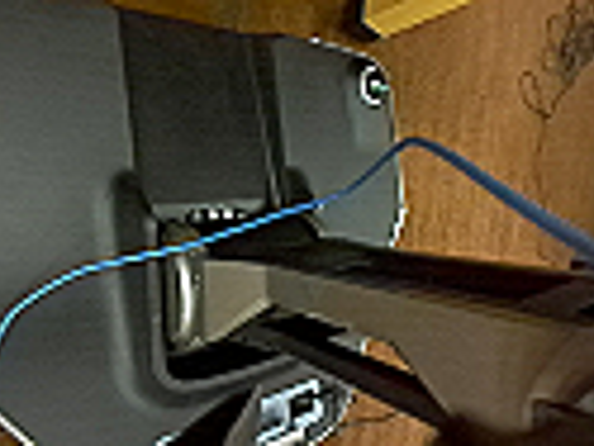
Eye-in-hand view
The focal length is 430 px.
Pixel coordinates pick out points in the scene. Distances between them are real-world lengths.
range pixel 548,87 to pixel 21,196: 174 centimetres.
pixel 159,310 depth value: 43 centimetres.
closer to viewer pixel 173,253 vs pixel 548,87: Pixel 173,253.
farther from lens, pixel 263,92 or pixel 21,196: Pixel 263,92.
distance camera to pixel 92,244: 43 centimetres.
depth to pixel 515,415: 17 centimetres.
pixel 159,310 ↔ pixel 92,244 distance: 9 centimetres.
